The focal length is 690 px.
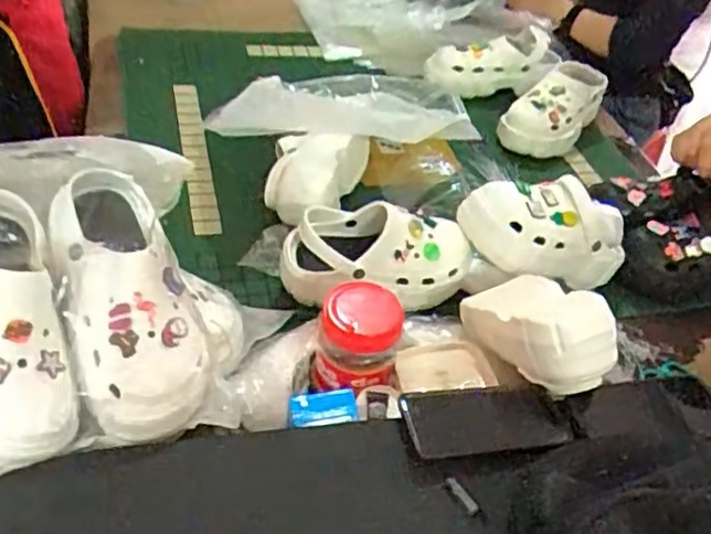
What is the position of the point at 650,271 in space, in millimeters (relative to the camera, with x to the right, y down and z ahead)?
(425, 7, 996)

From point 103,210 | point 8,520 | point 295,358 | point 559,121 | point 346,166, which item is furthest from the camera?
point 559,121

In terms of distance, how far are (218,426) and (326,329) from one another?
154 millimetres

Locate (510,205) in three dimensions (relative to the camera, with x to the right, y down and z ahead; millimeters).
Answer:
(190, -75, 847)

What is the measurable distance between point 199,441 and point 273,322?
23.8 cm

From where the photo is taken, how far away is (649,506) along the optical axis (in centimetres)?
54.7

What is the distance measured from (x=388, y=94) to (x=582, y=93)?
39.6cm

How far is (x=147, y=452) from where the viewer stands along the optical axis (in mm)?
619

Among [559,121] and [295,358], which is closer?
[295,358]

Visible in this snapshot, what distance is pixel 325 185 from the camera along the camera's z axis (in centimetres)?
93.0

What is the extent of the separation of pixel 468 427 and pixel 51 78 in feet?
2.619

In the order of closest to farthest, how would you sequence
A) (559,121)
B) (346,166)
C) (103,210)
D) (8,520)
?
(8,520) < (103,210) < (346,166) < (559,121)

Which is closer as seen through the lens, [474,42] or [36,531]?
[36,531]

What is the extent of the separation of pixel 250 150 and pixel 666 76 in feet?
3.235

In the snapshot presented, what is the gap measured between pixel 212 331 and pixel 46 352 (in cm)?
17.8

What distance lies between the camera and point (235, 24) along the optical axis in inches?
50.01

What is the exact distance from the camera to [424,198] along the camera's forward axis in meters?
1.073

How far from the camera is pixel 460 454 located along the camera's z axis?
2.097 feet

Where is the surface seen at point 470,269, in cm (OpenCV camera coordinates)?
(14.9, 0.4, 89.3)

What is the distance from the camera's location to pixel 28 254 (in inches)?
24.12

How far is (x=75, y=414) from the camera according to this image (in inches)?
23.41

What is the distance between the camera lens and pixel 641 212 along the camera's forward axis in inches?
40.06

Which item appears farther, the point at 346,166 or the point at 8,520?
the point at 346,166
